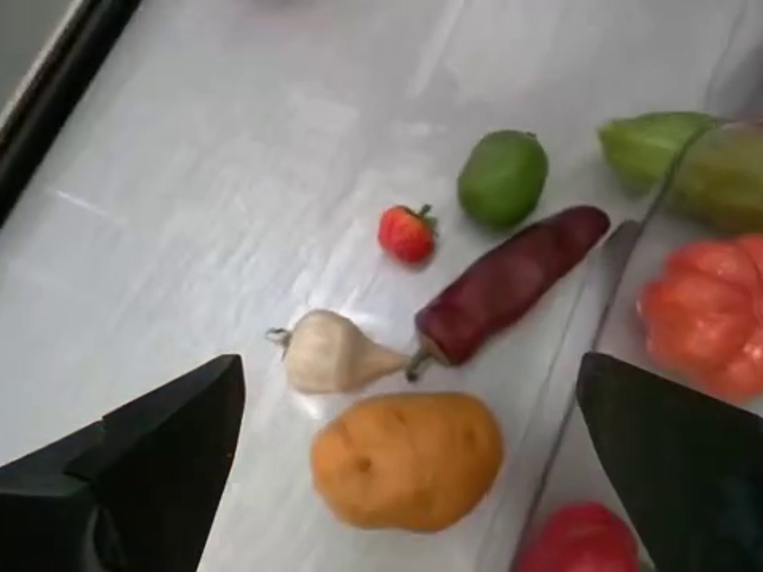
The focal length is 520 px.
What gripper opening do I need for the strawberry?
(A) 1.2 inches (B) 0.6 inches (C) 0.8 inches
A
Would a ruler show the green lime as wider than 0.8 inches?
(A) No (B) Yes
B
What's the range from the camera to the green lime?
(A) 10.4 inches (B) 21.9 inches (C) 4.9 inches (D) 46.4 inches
A
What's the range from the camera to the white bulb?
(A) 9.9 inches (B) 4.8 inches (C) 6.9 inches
A
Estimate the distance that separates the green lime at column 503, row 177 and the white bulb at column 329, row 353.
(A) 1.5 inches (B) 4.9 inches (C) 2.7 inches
B
